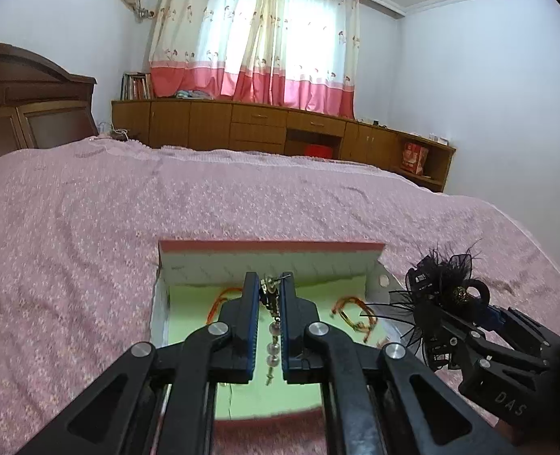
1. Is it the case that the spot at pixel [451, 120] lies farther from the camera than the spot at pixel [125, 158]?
Yes.
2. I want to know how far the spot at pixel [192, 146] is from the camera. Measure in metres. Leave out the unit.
2.0
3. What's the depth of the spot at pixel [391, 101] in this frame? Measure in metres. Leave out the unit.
2.6
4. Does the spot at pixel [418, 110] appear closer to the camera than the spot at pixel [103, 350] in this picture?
No.
